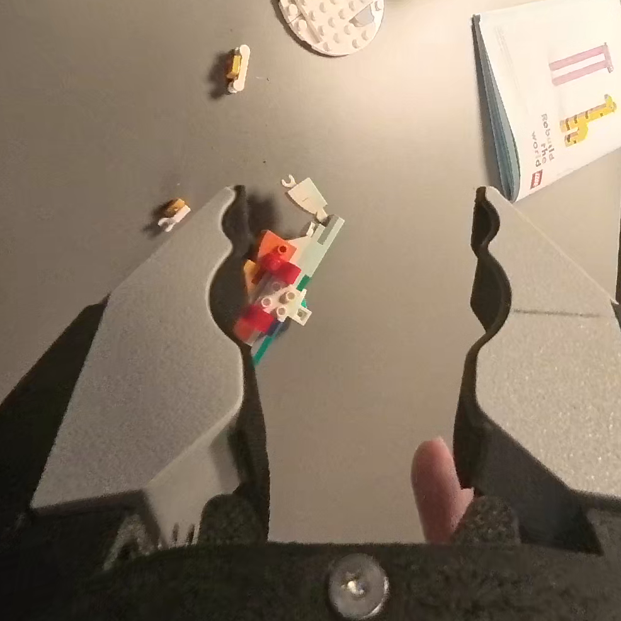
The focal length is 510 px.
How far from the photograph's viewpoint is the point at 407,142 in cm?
28.3

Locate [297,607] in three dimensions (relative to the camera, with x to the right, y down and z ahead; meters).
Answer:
(0.000, 0.028, 0.054)

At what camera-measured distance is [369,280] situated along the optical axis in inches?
11.52

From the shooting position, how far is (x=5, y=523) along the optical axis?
0.224ft

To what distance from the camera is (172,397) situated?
8.0 centimetres

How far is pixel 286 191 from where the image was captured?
253 mm

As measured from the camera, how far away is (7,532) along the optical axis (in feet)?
0.221

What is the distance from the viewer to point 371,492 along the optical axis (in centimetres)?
32.9

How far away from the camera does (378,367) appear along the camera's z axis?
31.0cm

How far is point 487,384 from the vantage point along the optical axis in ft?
0.250
